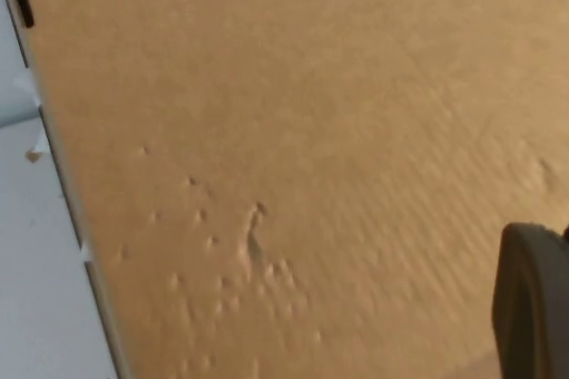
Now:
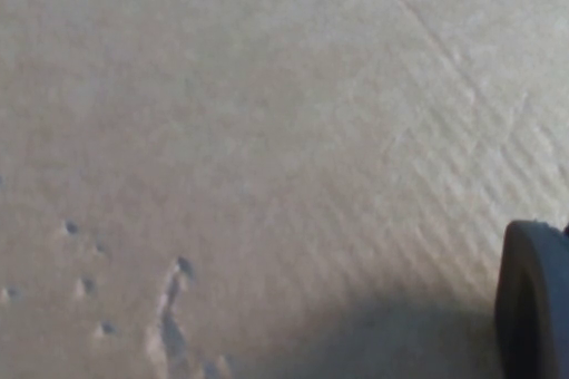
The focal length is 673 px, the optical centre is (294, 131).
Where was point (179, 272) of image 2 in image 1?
[257, 211]
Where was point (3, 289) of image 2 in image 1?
[153, 213]
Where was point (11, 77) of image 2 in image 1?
[152, 90]
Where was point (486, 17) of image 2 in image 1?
[462, 65]
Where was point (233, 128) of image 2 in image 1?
[291, 128]
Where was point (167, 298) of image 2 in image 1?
[250, 225]
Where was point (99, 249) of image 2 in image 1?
[209, 194]
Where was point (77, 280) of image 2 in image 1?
[196, 211]
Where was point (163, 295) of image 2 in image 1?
[247, 224]
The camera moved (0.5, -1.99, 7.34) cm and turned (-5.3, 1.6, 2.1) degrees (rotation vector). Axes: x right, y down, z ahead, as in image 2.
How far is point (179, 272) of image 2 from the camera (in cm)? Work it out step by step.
In image 1: (257, 211)
Lens distortion: small
With the camera's turn undone = (257, 211) rotated by (5.3, -1.6, -2.1) degrees = (240, 150)
Shift in y = 150 - 272 = -122 px
Pixels from centre = 150 - 131 = 19 px
Depth = (focal length * move down - pixels from centre * move ahead) / shift = (673 * (-1.99) - 19 * 7.34) / (-122) = (-1339.27 - 139.46) / (-122) = -1478.73 / (-122) = 12.1 cm
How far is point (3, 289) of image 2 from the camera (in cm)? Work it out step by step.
In image 1: (153, 213)
Lens distortion: small
With the camera's turn undone = (153, 213) rotated by (5.3, -1.6, -2.1) degrees = (136, 156)
Shift in x = 136 - 3 = 133 px
Pixels from centre = 136 - 294 = -158 px
Depth = (focal length * move right - pixels from centre * move ahead) / shift = (673 * 0.5 - (-158) * 7.34) / 133 = (336.5 - (-1159.72)) / 133 = 1496.22 / 133 = 11.2 cm
